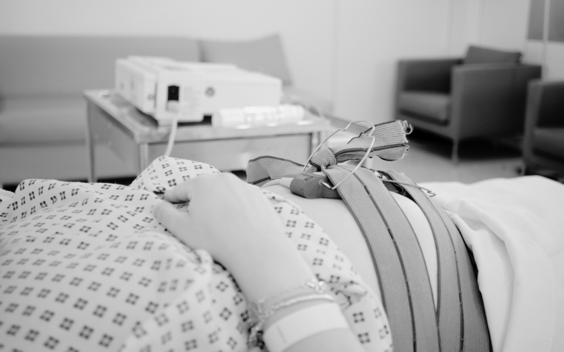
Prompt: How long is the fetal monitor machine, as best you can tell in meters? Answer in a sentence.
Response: In real life, the fetal monitor machine is about 0.46m long.

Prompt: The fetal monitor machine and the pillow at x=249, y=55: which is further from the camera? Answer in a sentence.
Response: Ranking the fetal monitor machine and the pillow at x=249, y=55 by depth, the farther comes out as the pillow.

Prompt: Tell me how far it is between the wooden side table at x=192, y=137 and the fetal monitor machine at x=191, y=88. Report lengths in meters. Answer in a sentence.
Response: The distance separating the wooden side table at x=192, y=137 and the fetal monitor machine at x=191, y=88 is roughly 0.14m.

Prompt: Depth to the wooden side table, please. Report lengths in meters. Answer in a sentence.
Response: Along the camera's viewing axis, the wooden side table is 2.44m out.

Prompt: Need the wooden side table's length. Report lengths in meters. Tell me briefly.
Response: Lengthwise, the wooden side table comes in at around 0.64m.

